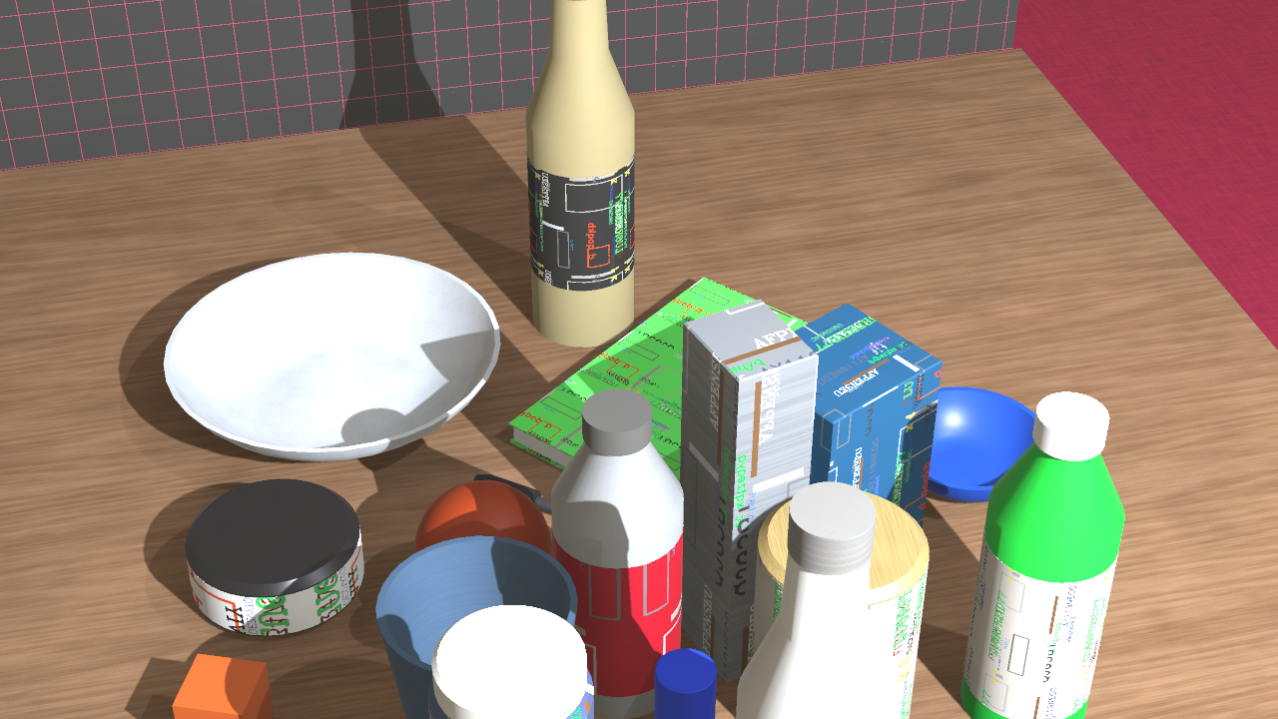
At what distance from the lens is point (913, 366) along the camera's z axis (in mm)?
916

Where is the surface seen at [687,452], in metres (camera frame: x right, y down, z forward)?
(0.022, 0.042, 0.890)

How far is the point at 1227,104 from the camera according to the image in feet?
10.162

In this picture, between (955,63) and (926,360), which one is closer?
(926,360)

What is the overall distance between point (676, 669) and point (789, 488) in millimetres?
94

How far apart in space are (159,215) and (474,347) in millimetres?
274

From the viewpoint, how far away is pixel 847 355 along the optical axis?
0.923m

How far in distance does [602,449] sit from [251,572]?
0.209 meters

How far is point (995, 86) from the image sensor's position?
1.390m

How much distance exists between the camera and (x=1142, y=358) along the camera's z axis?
3.725 feet

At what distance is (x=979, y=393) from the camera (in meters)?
1.066

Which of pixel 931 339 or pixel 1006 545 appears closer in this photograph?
pixel 1006 545

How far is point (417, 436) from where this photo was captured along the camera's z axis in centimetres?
102.9

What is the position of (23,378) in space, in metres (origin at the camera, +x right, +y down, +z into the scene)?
(-0.349, 0.011, 1.116)

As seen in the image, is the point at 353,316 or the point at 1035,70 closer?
the point at 353,316

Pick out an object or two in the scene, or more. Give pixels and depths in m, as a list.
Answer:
- bottle [1045,570]: 0.835 m

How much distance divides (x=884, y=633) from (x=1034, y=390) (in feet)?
1.034

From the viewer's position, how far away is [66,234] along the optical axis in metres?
1.235
